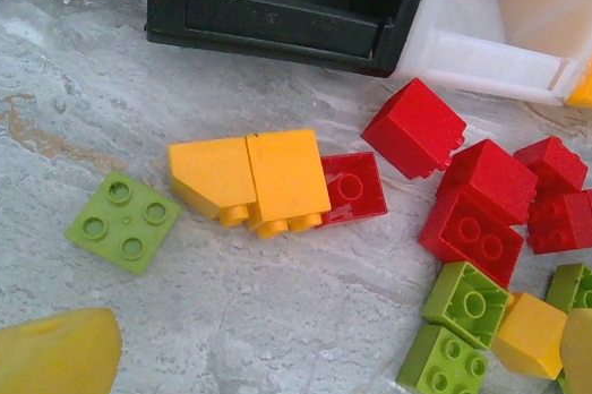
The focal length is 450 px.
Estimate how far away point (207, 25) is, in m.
0.19
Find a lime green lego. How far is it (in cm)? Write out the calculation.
Pixel: (126, 222)
Edge pixels: (89, 201), (160, 243)
Apparent size = √((160 − 89)² + (243 − 201)²) = 82 px
Actual size ≈ 3.1 cm
Depth = focal length × actual size ÷ apparent size = 450 × 3.1 ÷ 82 = 17.0 cm
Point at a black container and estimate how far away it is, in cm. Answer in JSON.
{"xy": [342, 14], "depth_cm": 21.2}
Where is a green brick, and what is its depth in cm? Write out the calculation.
Pixel: (443, 370)
Edge pixels: (410, 350), (478, 388)
Apparent size = √((478 − 410)² + (388 − 350)²) = 78 px
Actual size ≈ 3.6 cm
Depth = focal length × actual size ÷ apparent size = 450 × 3.6 ÷ 78 = 20.8 cm
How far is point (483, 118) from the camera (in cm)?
28.7
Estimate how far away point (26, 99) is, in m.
0.19
